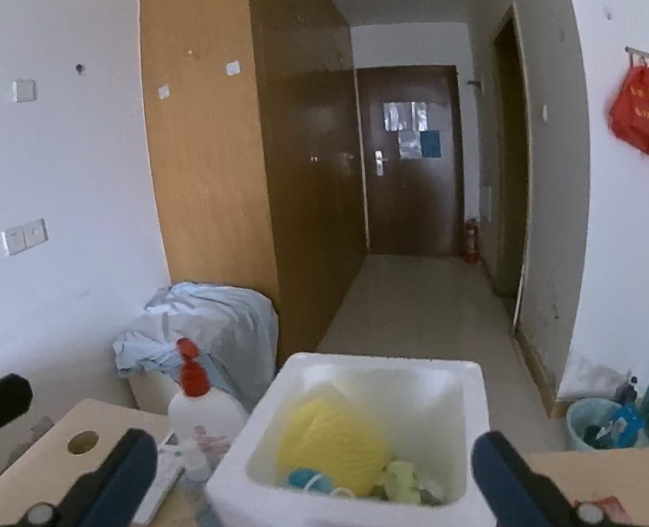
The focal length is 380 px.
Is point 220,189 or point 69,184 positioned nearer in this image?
point 69,184

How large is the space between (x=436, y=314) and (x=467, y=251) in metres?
1.364

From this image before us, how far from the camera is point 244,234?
163.2 cm

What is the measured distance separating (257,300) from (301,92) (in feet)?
3.918

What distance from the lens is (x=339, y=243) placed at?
9.234ft

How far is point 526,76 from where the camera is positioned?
5.552 feet

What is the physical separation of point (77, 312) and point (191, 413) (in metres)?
1.213

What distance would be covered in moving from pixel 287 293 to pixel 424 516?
1.619m

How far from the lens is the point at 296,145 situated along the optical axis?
6.228 feet

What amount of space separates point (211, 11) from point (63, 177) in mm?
943

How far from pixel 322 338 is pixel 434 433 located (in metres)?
2.050

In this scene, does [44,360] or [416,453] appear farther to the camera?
[44,360]

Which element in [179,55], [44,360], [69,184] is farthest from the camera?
[179,55]

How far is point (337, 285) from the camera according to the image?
8.915ft

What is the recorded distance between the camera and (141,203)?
1.593 meters

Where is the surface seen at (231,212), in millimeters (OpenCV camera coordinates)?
(-402, -230, 1614)

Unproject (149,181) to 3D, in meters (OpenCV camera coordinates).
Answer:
(-0.819, -0.414, 1.638)

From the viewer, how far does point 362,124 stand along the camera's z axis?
12.254 feet

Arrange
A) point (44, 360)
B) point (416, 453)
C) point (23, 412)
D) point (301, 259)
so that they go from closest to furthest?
point (23, 412), point (416, 453), point (44, 360), point (301, 259)

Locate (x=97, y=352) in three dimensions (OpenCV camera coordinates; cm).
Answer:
(-91.8, 33.1, 130.1)

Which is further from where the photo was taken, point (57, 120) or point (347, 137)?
point (347, 137)

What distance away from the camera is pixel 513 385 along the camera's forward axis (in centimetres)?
166.9

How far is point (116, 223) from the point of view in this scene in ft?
4.705
